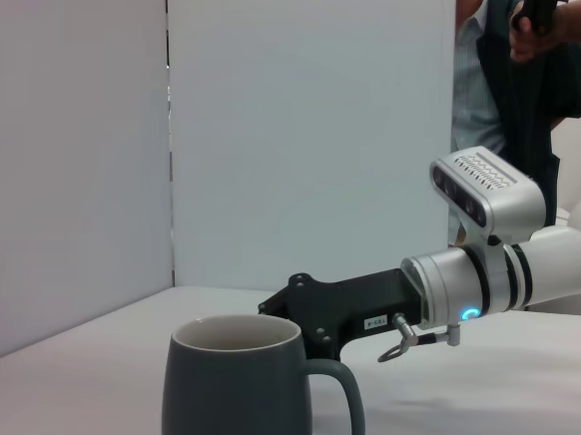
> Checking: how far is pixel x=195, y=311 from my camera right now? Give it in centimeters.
75.3 centimetres
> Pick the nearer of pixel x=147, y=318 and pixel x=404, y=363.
Pixel x=404, y=363
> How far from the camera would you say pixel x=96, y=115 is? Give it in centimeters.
71.0 centimetres
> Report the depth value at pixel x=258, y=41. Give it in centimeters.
80.3 centimetres
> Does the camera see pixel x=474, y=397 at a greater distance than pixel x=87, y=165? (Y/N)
N
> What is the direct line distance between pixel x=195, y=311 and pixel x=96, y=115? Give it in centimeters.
26.3 centimetres
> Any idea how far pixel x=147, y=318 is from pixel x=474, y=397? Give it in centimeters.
39.4 centimetres
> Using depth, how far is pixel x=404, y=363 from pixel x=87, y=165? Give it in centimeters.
41.3 centimetres
